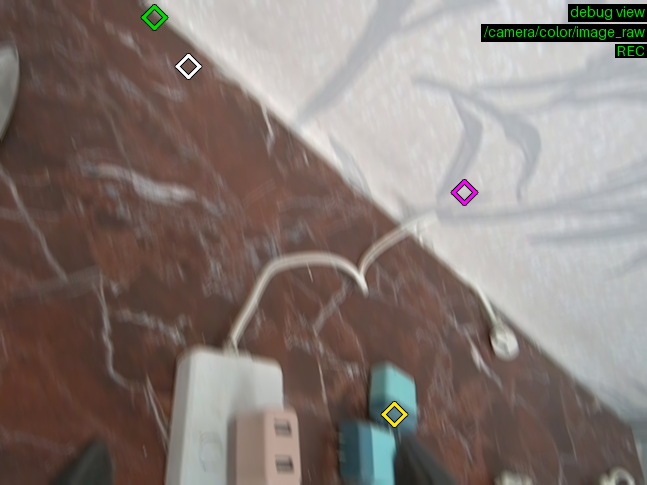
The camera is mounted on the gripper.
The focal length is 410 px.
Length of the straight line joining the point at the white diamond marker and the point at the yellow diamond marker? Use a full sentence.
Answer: Measured in 3D, the distance from the point at the white diamond marker to the point at the yellow diamond marker is 15.2 in.
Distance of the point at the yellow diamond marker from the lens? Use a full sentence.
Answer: The camera is separated from the point at the yellow diamond marker by 15.5 in.
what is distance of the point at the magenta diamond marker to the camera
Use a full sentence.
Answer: In this image, the depth of the point at the magenta diamond marker is roughly 22.8 in.
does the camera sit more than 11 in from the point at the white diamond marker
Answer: yes
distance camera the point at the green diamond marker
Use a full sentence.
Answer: Seen from the camera, the point at the green diamond marker lies at a depth of 16.2 in.
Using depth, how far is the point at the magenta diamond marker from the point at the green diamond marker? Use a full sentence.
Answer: In the real scene, the point at the magenta diamond marker and the point at the green diamond marker are separated by 17.1 in, point to point.
